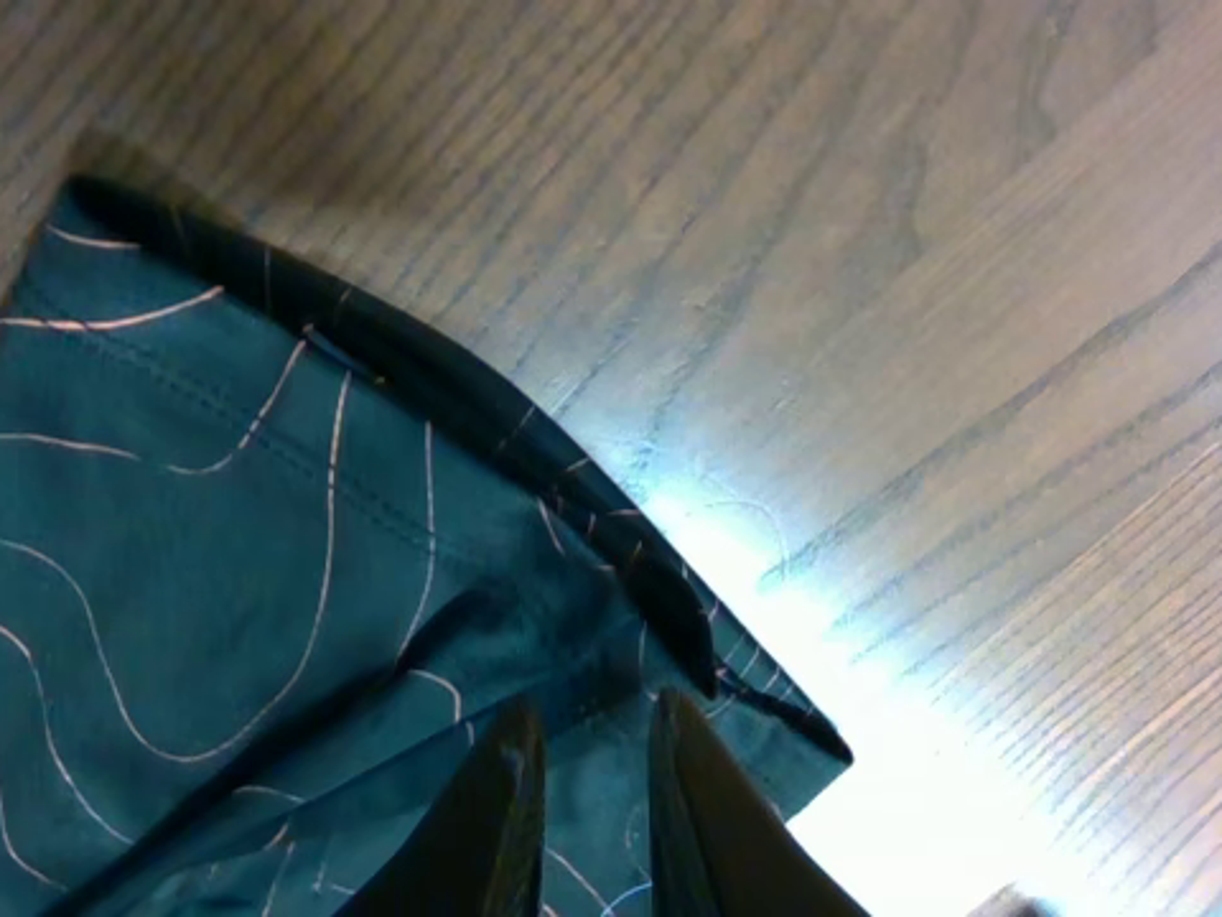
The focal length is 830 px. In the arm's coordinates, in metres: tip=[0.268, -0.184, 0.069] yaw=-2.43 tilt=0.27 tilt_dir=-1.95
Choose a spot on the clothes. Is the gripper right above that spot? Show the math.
Clothes: at (166, 561)
Spot straight below the gripper: (497, 508)
Error right in the image ≈ -0.065 m
Error up in the image ≈ -0.006 m
Image right, in the arm's axes = (cos(yaw), sin(yaw)) = (cos(-2.43), sin(-2.43)) = (-0.757, -0.653)
Image up, in the arm's axes = (-sin(yaw), cos(yaw)) = (0.653, -0.757)
Move = error right × image right + error up × image up = -0.065 × (-0.757, -0.653) + (-0.006) × (0.653, -0.757) = (0.045, 0.047) m
New position = tip + move = (0.268, -0.184) + (0.045, 0.047) = (0.313, -0.137) m
Distance to move = √(0.045² + 0.047²) = 0.065 m
Lined up (within 0.02 m)? 0.065 ≥ 0.02, so no
